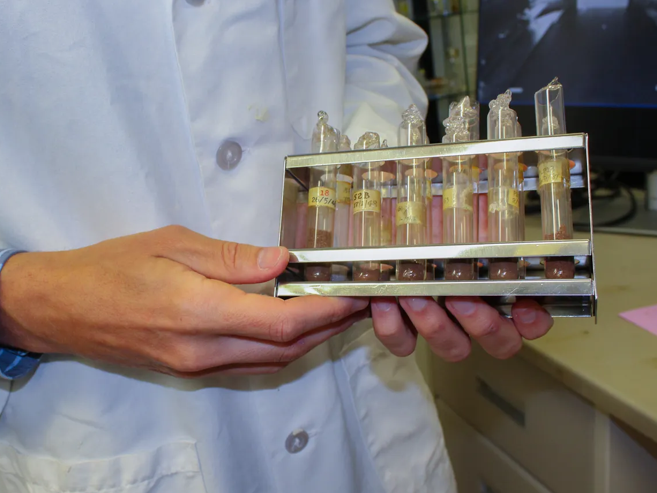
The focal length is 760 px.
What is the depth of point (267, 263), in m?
0.43
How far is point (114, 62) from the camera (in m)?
0.49
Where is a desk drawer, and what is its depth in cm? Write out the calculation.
Position in the image: (525, 420)
Edge pixels: (435, 357), (592, 477)
Size in the image = √((592 − 435)² + (477 − 357)²) = 198 px
True size ≈ 20.6 cm
Depth = focal length × true size ÷ size in the image = 760 × 20.6 ÷ 198 = 79.1 cm
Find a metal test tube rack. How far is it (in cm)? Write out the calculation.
Position in the image: (488, 289)
Edge pixels: (280, 228), (591, 245)
Size in the image = √((591 − 280)² + (245 − 228)²) = 311 px
True size ≈ 17.4 cm
Depth = focal length × true size ÷ size in the image = 760 × 17.4 ÷ 311 = 42.5 cm
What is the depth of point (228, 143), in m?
0.52
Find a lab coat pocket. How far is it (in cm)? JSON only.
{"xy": [313, 40], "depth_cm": 57.1}
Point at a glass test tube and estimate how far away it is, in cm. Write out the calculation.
Position in the image: (554, 178)
Edge pixels: (548, 84), (560, 278)
Size in the image = √((560 − 548)² + (278 − 84)²) = 194 px
True size ≈ 11.6 cm
Depth = focal length × true size ÷ size in the image = 760 × 11.6 ÷ 194 = 45.4 cm
